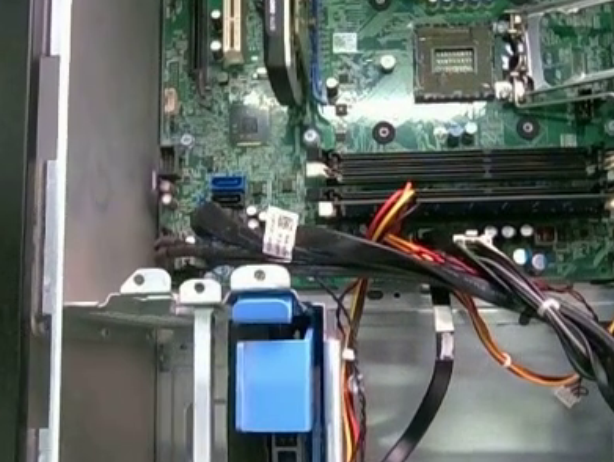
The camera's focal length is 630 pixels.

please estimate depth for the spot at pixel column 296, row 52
about 28.7 centimeters
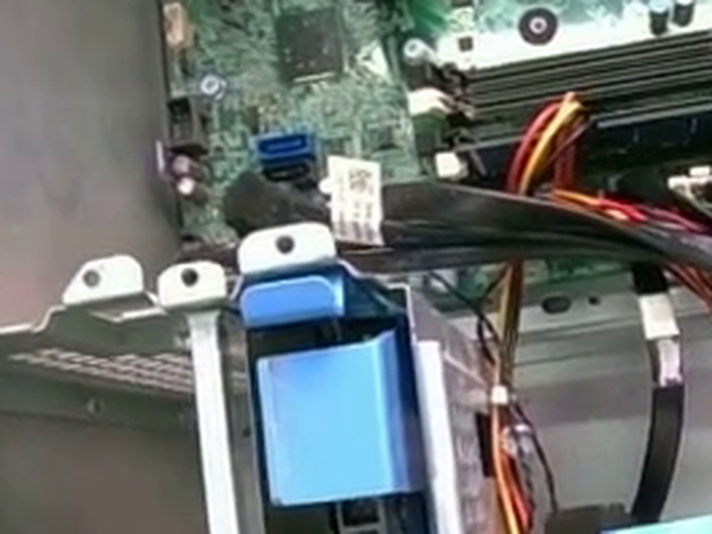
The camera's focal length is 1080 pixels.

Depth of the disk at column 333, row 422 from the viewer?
about 18.3 centimeters
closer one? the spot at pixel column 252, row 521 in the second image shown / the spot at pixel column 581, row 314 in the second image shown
the spot at pixel column 252, row 521 in the second image shown
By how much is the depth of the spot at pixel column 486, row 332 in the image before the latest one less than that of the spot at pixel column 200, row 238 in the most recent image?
5.2 centimeters
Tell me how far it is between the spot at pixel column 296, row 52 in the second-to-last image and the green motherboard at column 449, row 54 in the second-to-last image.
about 9.6 centimeters
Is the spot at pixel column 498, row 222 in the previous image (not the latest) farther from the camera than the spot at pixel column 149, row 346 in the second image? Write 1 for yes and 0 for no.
1
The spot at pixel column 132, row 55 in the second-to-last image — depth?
about 31.4 centimeters
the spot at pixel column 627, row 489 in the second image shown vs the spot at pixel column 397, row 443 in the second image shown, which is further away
the spot at pixel column 627, row 489 in the second image shown
